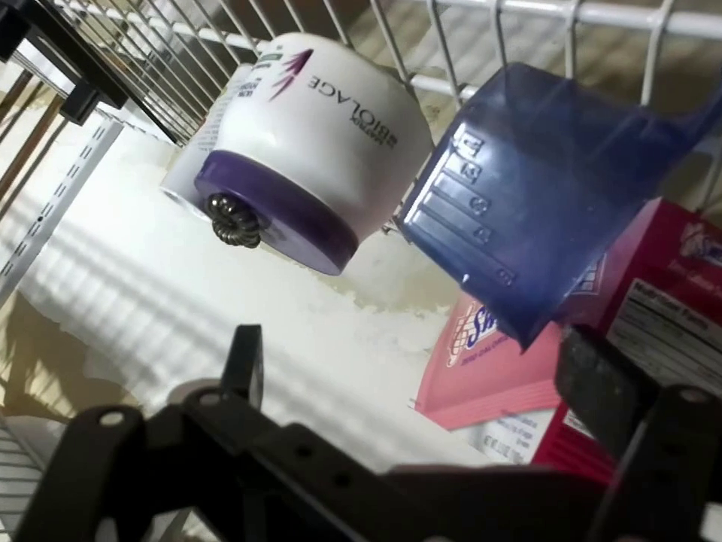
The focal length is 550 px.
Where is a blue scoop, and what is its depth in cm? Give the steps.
Location: (546, 181)
Edge pixels: (494, 75), (644, 202)
Apparent size = √((644 - 494)² + (202 - 75)²) = 197 px
Physical size ≈ 6.7 cm
Distance from the camera = focal length × physical size / apparent size = 550 × 6.7 / 197 = 18.7 cm
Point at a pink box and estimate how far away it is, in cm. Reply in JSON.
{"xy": [711, 248], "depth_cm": 21.8}
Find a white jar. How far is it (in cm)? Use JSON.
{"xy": [320, 135], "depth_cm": 24.6}
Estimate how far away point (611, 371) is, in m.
0.132
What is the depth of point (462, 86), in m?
0.242
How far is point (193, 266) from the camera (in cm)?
64.7
